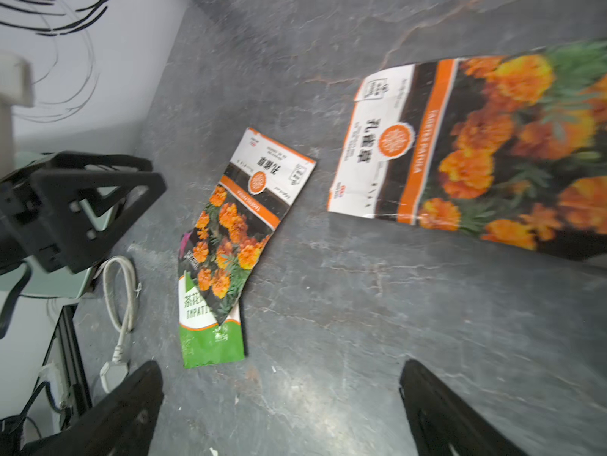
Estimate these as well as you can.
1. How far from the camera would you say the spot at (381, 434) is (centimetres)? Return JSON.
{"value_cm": 16.5}
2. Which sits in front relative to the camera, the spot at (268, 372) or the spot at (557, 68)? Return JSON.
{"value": "spot at (557, 68)"}
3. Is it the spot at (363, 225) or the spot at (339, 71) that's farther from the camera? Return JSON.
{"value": "spot at (339, 71)"}
